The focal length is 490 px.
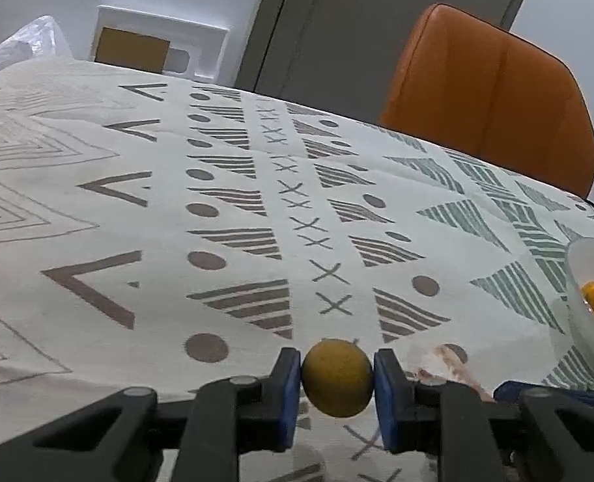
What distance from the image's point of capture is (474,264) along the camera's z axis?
0.316 m

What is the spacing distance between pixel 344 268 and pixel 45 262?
0.497 feet

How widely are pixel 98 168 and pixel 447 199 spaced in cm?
27.0

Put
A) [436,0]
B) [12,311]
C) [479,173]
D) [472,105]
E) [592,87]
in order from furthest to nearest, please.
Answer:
[436,0]
[592,87]
[472,105]
[479,173]
[12,311]

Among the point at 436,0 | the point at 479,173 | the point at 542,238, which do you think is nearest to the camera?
the point at 542,238

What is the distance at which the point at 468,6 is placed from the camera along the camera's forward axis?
4.973 feet

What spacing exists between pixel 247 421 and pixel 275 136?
1.039 feet

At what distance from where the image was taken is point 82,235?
0.723 ft

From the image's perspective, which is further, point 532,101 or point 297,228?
point 532,101

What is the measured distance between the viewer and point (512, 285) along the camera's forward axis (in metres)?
0.311

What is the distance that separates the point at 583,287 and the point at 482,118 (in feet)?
1.798

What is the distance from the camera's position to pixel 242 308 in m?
0.216

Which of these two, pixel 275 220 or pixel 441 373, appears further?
pixel 275 220

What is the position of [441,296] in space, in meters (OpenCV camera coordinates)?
(0.083, 0.032, 0.270)

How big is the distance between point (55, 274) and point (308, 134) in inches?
10.85

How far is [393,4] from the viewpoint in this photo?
1.501m

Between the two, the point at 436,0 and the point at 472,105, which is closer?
the point at 472,105

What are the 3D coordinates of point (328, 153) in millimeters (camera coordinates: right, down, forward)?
(25, -71, 387)

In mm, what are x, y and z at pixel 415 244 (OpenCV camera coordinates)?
(76, 2, 308)

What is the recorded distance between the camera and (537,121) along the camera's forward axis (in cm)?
79.1

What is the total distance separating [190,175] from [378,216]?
0.423 ft

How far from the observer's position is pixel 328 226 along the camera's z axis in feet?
0.968

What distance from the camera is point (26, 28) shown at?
4.063 feet
